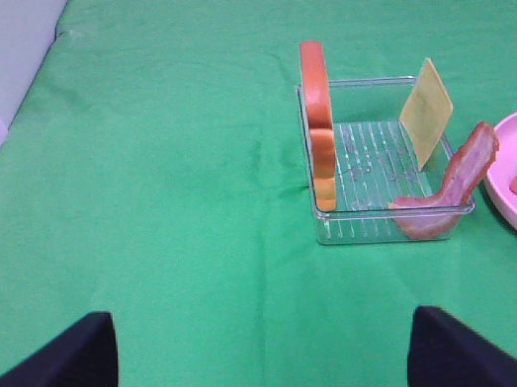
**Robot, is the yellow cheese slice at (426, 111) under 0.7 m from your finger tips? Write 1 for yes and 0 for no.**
1

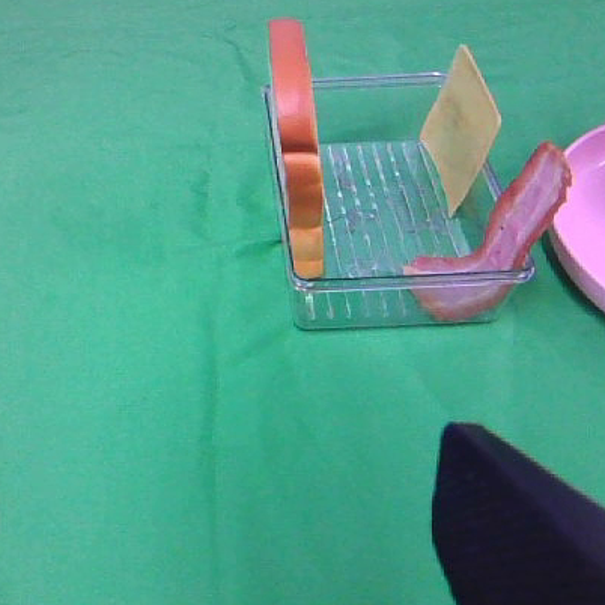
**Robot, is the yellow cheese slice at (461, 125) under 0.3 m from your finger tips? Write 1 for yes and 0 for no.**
0

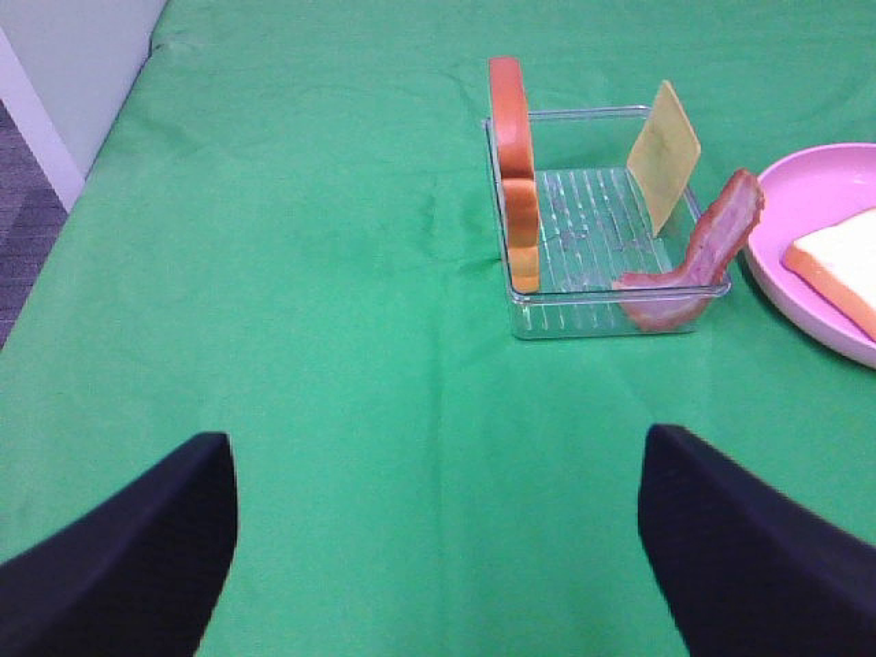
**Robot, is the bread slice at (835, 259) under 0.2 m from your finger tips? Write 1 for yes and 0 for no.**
0

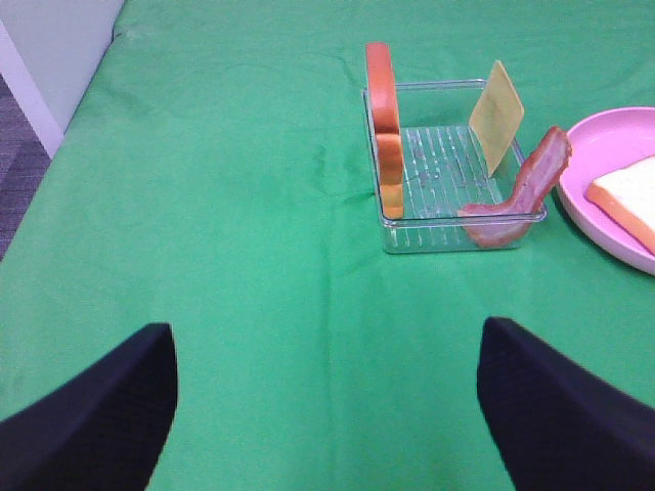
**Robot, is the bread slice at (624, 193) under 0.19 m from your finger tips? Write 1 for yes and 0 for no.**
0

